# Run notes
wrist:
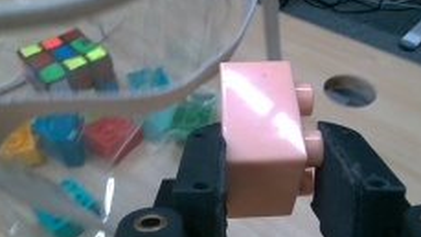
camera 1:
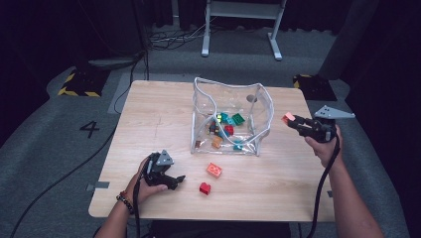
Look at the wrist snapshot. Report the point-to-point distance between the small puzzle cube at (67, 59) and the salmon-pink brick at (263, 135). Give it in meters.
Roughly 0.263 metres.

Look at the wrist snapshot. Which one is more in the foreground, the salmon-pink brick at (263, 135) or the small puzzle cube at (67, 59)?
That would be the salmon-pink brick.

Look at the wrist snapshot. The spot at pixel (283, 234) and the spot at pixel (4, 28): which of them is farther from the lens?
It's the spot at pixel (283, 234).

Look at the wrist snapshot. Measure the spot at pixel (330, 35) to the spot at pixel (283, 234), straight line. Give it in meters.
Just about 0.264 metres.

